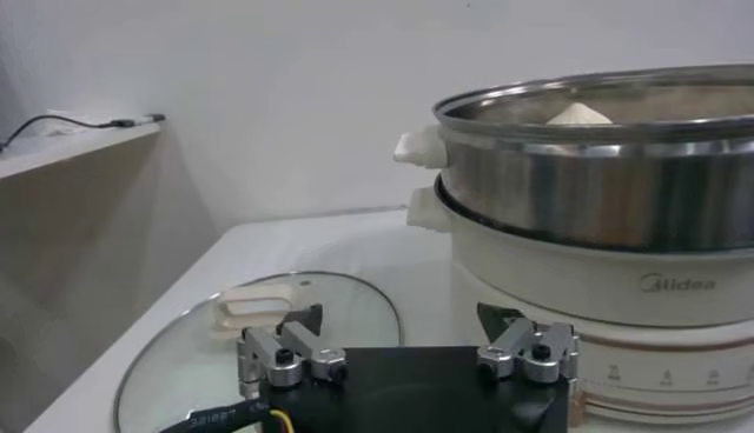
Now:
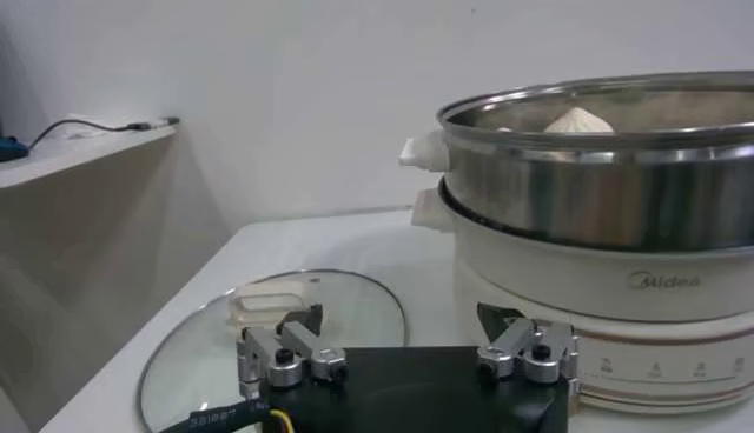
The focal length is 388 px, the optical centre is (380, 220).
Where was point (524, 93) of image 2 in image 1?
[524, 88]
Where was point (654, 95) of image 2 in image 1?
[656, 90]
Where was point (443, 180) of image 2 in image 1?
[439, 178]
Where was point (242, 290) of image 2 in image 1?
[228, 294]
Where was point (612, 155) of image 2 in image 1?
[618, 148]
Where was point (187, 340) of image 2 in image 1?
[171, 346]
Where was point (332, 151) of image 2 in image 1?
[324, 149]
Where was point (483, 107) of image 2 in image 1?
[481, 103]
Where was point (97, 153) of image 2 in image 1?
[77, 151]
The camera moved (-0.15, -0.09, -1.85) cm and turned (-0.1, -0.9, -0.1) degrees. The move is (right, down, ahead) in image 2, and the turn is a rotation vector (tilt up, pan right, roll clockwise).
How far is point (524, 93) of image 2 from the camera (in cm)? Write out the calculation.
Same point in image 1: (524, 88)
Lens distortion: small
With the camera's turn undone = (524, 88) rotated by (0.1, 0.9, 0.1) degrees = (531, 87)
Shift in x = 531 - 524 = 7 px, too small to triangulate
Depth ≈ 44.2 cm
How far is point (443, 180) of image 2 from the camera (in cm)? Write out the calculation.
Same point in image 1: (439, 178)
Lens distortion: small
With the camera's turn undone = (439, 178) rotated by (0.1, 0.9, 0.1) degrees = (445, 177)
Shift in y = 177 - 180 = -3 px, too small to triangulate
Depth ≈ 38.6 cm
